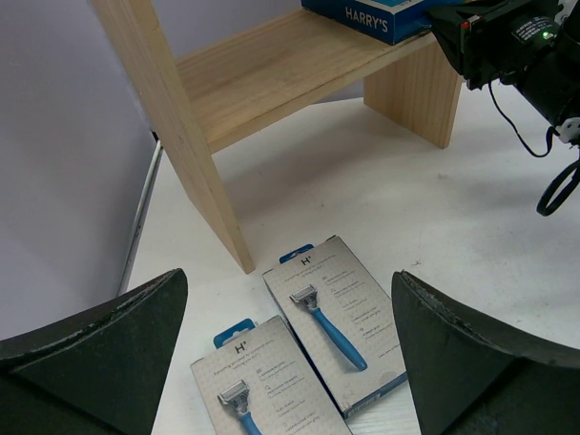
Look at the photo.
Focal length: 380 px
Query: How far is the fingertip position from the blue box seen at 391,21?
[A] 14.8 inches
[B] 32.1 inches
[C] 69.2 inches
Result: A
